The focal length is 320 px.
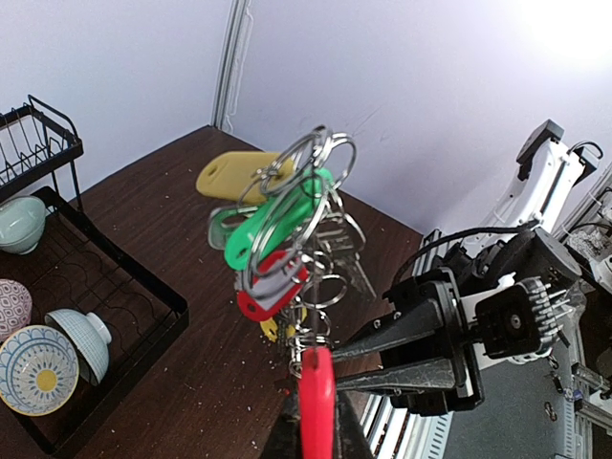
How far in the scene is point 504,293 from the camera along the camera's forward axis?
0.469 feet

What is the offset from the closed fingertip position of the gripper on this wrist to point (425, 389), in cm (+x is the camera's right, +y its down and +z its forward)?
(6.3, 3.5, 7.2)

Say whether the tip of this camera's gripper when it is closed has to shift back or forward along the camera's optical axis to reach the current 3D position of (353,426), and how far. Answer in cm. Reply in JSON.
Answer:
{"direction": "back", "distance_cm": 2.4}

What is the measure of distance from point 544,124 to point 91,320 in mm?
639

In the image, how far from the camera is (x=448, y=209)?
2.625 ft

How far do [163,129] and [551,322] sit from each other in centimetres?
86.1

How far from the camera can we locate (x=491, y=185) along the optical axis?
712 millimetres

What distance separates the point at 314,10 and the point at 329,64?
0.15 m

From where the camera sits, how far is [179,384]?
1.288 ft

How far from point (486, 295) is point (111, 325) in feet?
1.54

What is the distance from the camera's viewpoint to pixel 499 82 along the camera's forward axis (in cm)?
57.4

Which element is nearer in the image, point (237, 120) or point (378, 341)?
point (378, 341)

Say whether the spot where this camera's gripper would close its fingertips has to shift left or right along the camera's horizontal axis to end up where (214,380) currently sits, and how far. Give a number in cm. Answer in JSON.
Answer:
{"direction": "left", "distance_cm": 14.5}

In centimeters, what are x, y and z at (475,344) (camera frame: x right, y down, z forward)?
(10.8, 7.1, 19.1)

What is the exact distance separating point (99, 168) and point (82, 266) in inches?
10.66

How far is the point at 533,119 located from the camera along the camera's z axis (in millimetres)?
579

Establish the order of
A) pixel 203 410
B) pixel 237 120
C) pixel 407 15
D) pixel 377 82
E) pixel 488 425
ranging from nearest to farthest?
pixel 203 410, pixel 488 425, pixel 407 15, pixel 377 82, pixel 237 120

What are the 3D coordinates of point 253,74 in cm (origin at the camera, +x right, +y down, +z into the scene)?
(-17.5, -46.7, 82.0)

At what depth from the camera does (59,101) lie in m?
0.42

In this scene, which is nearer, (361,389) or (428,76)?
(361,389)

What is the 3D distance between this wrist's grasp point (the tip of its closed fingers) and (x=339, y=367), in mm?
422

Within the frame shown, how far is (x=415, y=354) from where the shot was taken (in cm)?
20.5

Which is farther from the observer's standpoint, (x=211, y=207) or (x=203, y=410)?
(x=211, y=207)

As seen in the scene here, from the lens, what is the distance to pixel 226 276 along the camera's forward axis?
54.8cm

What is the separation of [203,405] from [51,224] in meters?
0.45

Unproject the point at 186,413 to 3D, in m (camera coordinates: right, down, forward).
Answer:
(-0.174, 0.236, 0.368)

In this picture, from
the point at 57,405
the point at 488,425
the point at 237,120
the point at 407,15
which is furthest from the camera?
the point at 237,120
